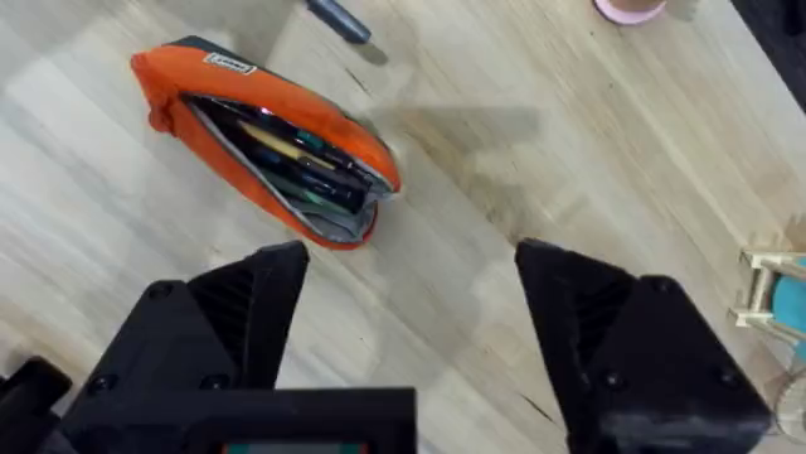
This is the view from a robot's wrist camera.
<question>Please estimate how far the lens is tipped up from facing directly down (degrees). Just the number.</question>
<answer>14</answer>
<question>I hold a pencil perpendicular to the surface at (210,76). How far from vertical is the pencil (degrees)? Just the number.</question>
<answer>63</answer>
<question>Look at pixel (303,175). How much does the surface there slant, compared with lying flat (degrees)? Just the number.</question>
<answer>14</answer>
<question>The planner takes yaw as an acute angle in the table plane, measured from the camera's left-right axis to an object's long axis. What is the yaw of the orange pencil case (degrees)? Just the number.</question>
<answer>33</answer>
